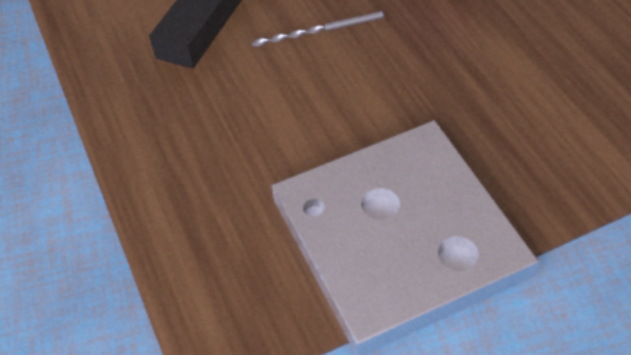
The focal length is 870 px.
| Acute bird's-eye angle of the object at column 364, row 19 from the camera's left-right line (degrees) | 15 degrees |
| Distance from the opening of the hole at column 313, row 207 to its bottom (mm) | 4 millimeters |
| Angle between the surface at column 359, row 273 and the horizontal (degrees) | 0 degrees |
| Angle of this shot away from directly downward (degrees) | 37 degrees |
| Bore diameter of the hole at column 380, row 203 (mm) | 12 millimeters |
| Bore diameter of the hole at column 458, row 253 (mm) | 12 millimeters |
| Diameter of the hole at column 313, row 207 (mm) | 7 millimeters |
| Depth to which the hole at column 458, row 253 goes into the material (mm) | 6 millimeters |
